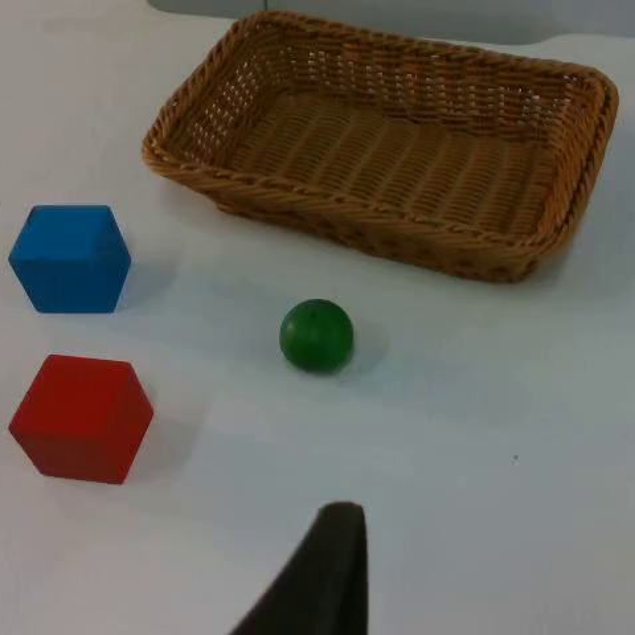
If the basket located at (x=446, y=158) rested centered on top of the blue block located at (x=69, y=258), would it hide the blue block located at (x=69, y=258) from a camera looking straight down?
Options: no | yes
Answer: yes
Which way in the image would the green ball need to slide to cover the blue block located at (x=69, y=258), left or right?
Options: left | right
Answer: left
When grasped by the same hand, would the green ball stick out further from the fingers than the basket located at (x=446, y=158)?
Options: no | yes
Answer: no
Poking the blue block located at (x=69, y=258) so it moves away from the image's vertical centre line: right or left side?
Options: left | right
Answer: right
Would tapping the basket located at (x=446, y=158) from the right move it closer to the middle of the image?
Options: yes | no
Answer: yes
